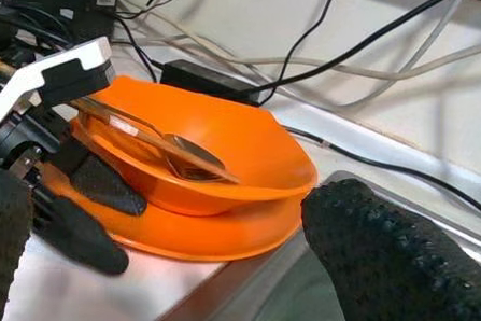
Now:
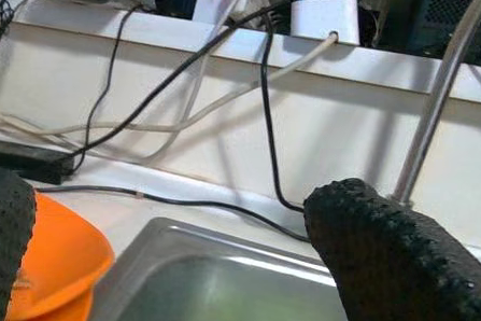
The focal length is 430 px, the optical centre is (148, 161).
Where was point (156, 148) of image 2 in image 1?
[358, 97]
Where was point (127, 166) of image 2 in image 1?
[318, 111]
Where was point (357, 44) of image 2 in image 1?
out of view
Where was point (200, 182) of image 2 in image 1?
[401, 145]
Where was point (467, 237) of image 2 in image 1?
out of view
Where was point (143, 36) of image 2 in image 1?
out of view
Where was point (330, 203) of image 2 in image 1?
on the gripper
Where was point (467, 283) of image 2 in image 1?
on the gripper
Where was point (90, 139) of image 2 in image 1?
[285, 75]
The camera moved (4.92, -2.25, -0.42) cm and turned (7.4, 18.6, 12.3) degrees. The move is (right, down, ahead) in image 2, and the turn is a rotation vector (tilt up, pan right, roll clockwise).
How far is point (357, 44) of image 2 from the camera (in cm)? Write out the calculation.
Match in image 1: out of view, so can't triangulate
Depth by eye ≈ 44.4 cm
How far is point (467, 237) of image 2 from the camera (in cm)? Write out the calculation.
Match in image 1: out of view, so can't triangulate
Depth by eye ≈ 49.4 cm
